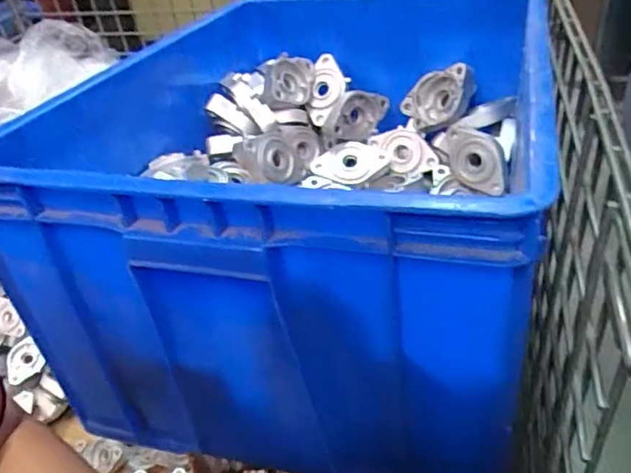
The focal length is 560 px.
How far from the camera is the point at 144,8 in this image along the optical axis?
1235mm

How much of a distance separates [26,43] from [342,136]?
870mm

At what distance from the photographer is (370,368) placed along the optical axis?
1.260ft

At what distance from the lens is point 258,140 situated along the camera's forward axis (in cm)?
65.3

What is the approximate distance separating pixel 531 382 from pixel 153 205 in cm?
38.7

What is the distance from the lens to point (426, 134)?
28.93 inches

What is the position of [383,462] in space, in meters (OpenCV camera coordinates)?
(0.052, 0.171, 0.430)

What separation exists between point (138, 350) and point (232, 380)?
80mm

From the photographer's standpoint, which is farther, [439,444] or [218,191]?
[439,444]

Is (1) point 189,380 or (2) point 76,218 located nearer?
(2) point 76,218

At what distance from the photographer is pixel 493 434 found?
37.3 cm

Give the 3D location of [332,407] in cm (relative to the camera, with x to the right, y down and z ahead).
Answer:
(1.3, 12.4, 41.3)

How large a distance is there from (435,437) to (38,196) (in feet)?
1.034

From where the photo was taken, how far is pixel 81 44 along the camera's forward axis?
4.110 ft

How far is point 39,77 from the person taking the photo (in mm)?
1222

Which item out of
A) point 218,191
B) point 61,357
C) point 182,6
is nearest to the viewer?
point 218,191

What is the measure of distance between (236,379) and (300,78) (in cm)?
44.3

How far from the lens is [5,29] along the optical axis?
1.288 metres

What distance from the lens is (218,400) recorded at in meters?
0.456

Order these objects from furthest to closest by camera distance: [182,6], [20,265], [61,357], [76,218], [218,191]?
1. [182,6]
2. [61,357]
3. [20,265]
4. [76,218]
5. [218,191]

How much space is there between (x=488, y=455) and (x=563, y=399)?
6.5cm

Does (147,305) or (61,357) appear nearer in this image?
(147,305)

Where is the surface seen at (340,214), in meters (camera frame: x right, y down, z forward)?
(0.014, -0.012, 0.301)
